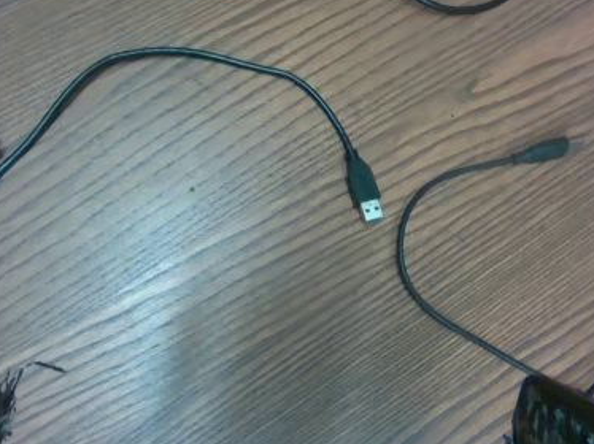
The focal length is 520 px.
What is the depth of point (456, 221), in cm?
33.8
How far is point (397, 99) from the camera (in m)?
0.346
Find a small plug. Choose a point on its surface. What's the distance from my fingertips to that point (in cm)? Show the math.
Where the fingertips would meet: pixel (265, 398), depth ≈ 9.5 cm
Small plug: pixel (364, 191), depth ≈ 32.4 cm
Ahead = object depth − fingertip depth = 32.4 − 9.5 = 22.9 cm
Right of the fingertips ≈ 6.1 cm
Down from the fingertips ≈ -4.7 cm
Total distance = √(ahead² + right² + down²) = √(22.9² + 6.1² + (-4.7)²) = 24.2 cm
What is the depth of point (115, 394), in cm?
30.5
